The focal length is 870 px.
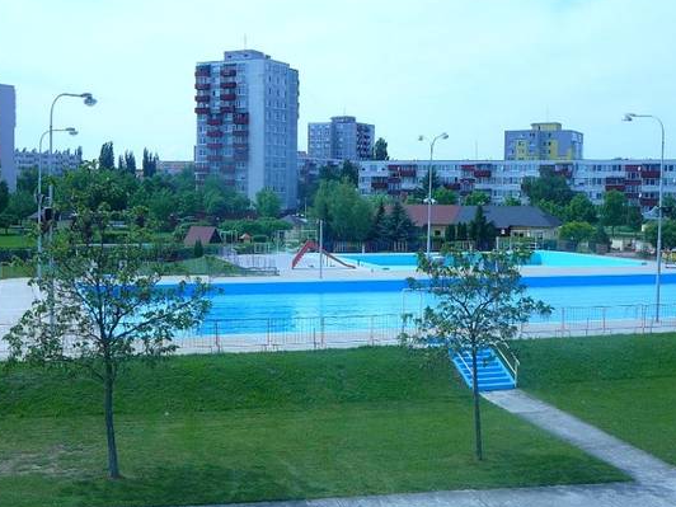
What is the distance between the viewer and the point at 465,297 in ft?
56.3

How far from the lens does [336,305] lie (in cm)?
4045

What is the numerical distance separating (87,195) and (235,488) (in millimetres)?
5789

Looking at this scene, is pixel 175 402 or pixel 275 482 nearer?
pixel 275 482

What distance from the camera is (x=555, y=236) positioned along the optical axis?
77.6 metres

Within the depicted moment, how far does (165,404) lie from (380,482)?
7148 mm

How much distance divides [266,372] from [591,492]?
9.71 m

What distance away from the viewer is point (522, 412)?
21.6 metres

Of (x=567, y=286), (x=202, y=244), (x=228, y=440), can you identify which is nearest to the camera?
(x=228, y=440)

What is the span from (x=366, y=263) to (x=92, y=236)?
46941 mm

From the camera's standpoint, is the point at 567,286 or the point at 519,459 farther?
the point at 567,286

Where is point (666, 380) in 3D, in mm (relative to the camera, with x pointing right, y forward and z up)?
(9415, 25095, -3644)

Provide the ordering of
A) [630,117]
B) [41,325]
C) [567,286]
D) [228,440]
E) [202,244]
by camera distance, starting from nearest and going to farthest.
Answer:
[41,325] → [228,440] → [630,117] → [567,286] → [202,244]

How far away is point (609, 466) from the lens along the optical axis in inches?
673

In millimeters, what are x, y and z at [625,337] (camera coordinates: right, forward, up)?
(9152, 27833, -2669)

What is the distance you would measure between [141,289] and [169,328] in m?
0.90

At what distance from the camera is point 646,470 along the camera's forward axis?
16.9 meters

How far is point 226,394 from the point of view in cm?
2166

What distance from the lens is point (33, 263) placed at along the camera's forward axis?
1536 cm

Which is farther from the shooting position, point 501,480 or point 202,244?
point 202,244

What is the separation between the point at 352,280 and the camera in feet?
152

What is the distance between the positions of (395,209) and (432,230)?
22.0 feet

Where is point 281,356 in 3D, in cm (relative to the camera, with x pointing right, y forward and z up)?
(-156, 2399, -284)
